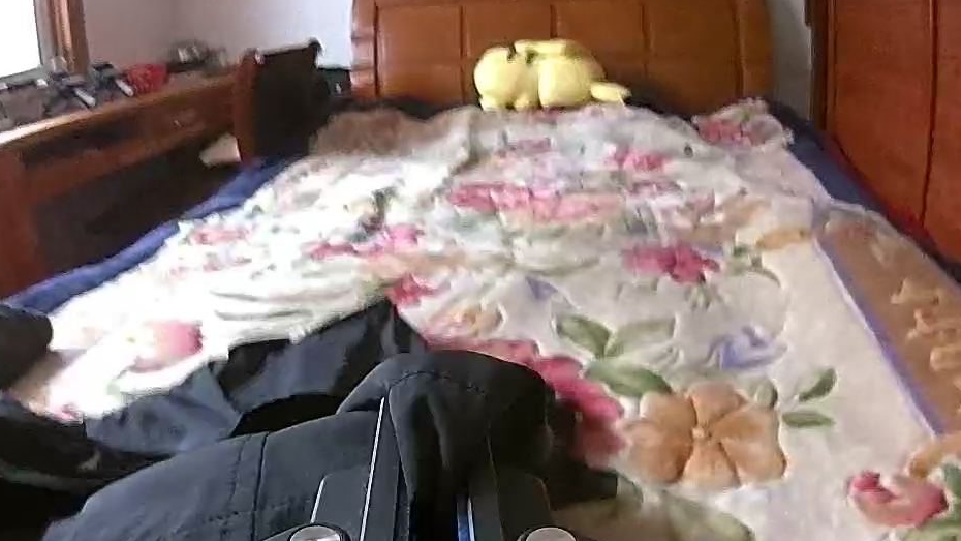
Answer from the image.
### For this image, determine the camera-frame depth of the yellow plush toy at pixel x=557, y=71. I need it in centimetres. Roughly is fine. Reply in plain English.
The depth of the yellow plush toy at pixel x=557, y=71 is 183 centimetres.

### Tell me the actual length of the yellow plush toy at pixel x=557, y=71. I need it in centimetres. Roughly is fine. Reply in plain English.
Lengthwise, the yellow plush toy at pixel x=557, y=71 comes in at around 40 centimetres.

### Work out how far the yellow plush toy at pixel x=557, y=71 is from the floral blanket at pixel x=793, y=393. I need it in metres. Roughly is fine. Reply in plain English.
The 3D distance between the yellow plush toy at pixel x=557, y=71 and the floral blanket at pixel x=793, y=393 comes to 1.45 metres.

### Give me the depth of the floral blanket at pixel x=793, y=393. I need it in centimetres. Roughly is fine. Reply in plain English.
The camera is separated from the floral blanket at pixel x=793, y=393 by 55 centimetres.

